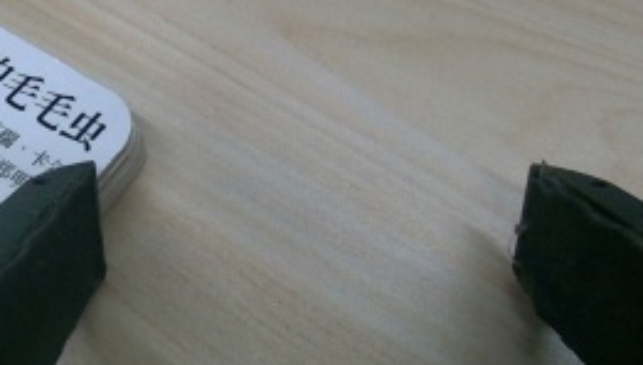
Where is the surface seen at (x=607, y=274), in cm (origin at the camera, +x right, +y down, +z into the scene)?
(3.6, 1.2, 7.4)

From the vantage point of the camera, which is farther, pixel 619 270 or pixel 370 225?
pixel 370 225

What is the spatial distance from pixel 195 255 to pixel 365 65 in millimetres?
59

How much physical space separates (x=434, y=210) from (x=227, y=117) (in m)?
0.048

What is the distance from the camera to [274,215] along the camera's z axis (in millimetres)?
108

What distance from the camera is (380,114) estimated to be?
0.121m

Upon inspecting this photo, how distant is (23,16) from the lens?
0.409 ft

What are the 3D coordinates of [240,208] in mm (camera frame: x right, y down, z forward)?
(-17, 5, 108)

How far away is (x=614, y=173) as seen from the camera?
0.393ft

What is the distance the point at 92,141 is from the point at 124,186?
12mm

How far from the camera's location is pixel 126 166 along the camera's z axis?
102 millimetres

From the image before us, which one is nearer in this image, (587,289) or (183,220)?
(587,289)

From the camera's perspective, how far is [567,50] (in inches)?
5.29

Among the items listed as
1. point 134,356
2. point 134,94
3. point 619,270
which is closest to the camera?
point 619,270

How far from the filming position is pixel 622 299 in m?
0.072

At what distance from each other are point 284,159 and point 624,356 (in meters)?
0.067

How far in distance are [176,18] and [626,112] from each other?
0.107m

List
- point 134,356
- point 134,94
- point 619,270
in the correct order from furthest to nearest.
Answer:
point 134,94
point 134,356
point 619,270

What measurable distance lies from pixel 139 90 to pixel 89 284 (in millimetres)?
53

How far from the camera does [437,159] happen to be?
0.385 feet

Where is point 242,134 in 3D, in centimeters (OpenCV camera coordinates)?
(-1.7, -1.0, 11.5)

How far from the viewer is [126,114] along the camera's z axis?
100 millimetres

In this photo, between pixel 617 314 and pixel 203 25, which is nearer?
pixel 617 314
